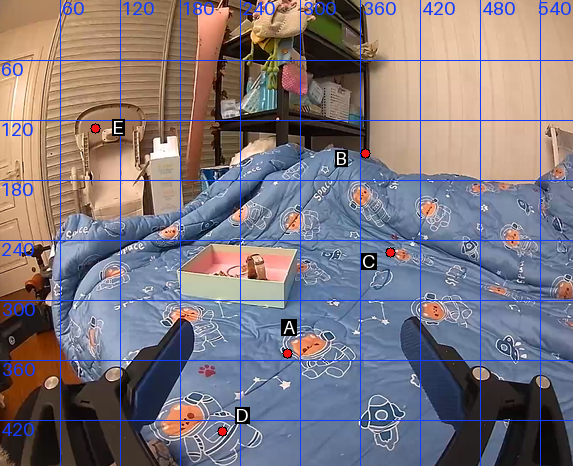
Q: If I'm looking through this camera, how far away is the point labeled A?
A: Roughly 31.4cm.
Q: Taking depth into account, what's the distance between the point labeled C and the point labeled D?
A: approx 54.7cm
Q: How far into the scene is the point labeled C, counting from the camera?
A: The camera is 60.7cm from the point labeled C.
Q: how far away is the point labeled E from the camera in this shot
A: Maybe 115.5cm.
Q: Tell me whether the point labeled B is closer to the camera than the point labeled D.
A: no
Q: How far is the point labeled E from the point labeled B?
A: Straight line: 172.6cm.
